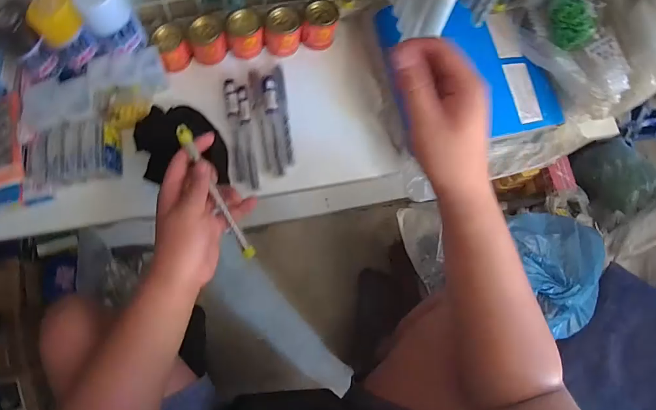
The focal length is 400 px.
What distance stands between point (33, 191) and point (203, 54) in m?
0.343

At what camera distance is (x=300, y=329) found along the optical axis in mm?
848

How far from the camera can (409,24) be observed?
415mm

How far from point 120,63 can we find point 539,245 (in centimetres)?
73.3

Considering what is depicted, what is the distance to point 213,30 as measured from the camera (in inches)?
21.01

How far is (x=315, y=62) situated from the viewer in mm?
599

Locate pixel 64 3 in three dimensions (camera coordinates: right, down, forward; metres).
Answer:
(-0.320, -0.236, 0.361)

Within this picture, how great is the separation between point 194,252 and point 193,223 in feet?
0.093

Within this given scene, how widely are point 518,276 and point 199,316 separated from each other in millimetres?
694

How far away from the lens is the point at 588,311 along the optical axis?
0.629m

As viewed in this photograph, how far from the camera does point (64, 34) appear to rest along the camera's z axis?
39.2 centimetres

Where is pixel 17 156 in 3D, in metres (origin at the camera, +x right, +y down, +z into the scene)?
(-0.461, -0.063, 0.462)

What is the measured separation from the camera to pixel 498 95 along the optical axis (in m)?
0.548

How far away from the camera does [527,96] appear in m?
0.557

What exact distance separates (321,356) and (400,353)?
417 mm

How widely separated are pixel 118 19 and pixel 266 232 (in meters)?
0.593

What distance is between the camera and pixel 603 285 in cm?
67.7

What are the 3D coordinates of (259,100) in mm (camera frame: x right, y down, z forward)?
(-100, -150, 564)
